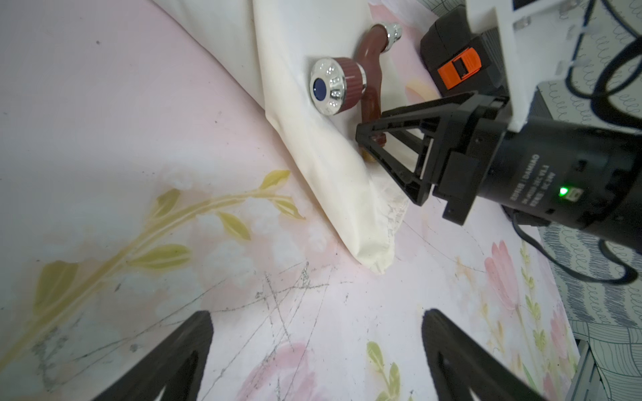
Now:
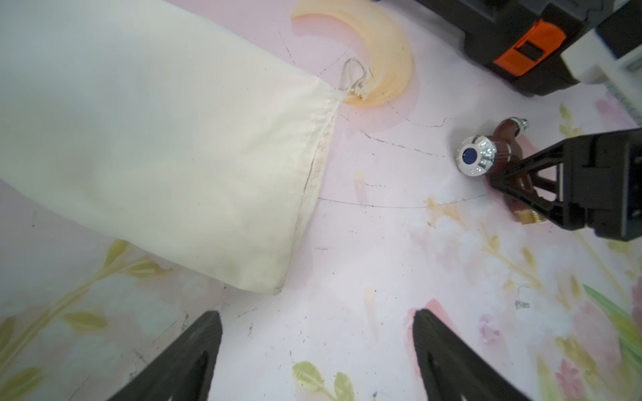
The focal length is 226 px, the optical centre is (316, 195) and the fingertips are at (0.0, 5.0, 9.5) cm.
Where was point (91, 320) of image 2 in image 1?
[239, 228]
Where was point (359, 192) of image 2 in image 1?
[423, 229]
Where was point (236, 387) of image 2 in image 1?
[328, 342]
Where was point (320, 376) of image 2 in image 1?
[382, 360]
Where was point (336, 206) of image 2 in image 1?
[410, 232]
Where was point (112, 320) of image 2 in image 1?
[254, 237]
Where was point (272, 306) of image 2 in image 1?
[363, 286]
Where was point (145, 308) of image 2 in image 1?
[280, 240]
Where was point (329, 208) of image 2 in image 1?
[406, 231]
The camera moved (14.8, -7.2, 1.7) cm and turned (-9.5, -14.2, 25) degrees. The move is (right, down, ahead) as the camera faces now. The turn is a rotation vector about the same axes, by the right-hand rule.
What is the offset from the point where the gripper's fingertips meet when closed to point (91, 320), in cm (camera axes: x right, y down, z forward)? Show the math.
In image 1: (239, 228)
Lens distortion: small
Corrected for the turn = (239, 228) rotated by (9.5, 14.2, -25) degrees = (309, 207)
Disparity in x = 309 − 91 = 218 px
Pixels from centre = 309 − 316 = -7 px
Depth = (focal length × move right − pixels from centre × move ahead) ÷ disparity = (226 × 14.8 − (-7) × 1.7) ÷ 218 = (3344.8 − (-11.9)) ÷ 218 = 3356.7 ÷ 218 = 15.4 cm
Right of the camera ≈ -15.4 cm
Down from the camera ≈ 8.0 cm
From the fingertips = (right, down, depth) − fingertips = (-15.4, 8.0, 15.4) − (0.0, 5.0, 9.5) = (-15.4, 3.0, 5.9) cm
If I closed now, would that point be between the fingertips? no
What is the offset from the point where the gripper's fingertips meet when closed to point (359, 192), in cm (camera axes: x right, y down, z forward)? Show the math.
In image 1: (423, 229)
Lens distortion: small
Corrected for the turn = (423, 229) rotated by (9.5, 14.2, -25) degrees = (499, 124)
Disparity in x = 499 − 359 = 140 px
Pixels from centre = 499 − 316 = 183 px
Depth = (focal length × move right − pixels from centre × move ahead) ÷ disparity = (226 × 14.8 − 183 × 1.7) ÷ 140 = (3344.8 − 311.1) ÷ 140 = 3033.7 ÷ 140 = 21.7 cm
Right of the camera = (x − centre x) × depth ÷ focal length = (359 − 316) × 21.7 ÷ 226 = 4.1 cm
Down from the camera = (y − centre y) × depth ÷ focal length = (192 − 195) × 21.7 ÷ 226 = -0.3 cm
From the fingertips = (right, down, depth) − fingertips = (4.1, -0.3, 21.7) − (0.0, 5.0, 9.5) = (4.1, -5.3, 12.2) cm
If I closed now, would that point be between the fingertips? no
